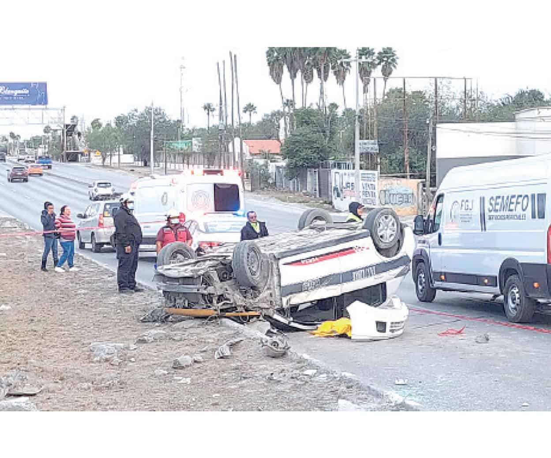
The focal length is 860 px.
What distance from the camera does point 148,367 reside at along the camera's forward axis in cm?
962

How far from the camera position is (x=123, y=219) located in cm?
1573

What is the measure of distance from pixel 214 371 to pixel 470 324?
5.15 meters

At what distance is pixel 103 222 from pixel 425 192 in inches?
1032

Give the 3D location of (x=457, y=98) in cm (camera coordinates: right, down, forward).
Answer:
(1456, -1045, 6888)

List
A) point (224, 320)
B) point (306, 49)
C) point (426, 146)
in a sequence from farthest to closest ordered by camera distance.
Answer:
1. point (306, 49)
2. point (426, 146)
3. point (224, 320)

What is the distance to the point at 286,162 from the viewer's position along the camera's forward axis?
214ft

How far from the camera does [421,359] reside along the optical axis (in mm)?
9930

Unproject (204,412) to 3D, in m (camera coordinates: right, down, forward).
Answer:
(-0.61, 1.56, 7.33)

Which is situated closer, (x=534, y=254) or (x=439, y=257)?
(x=534, y=254)

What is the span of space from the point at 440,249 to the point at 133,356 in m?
7.03

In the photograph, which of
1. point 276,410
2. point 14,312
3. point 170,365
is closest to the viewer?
point 276,410

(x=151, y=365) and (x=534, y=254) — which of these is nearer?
(x=151, y=365)

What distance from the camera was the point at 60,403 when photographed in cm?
791

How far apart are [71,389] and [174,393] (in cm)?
109

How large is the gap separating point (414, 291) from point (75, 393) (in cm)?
1039

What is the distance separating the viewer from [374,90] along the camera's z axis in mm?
58750

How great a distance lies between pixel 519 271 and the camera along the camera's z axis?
1269 cm

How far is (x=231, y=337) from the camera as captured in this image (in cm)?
1103

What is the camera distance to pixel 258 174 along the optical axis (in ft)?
228

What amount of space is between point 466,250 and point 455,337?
10.2 feet

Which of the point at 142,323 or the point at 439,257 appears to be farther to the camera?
the point at 439,257

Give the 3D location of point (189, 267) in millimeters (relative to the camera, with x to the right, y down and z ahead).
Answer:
(-1213, 541, 12219)
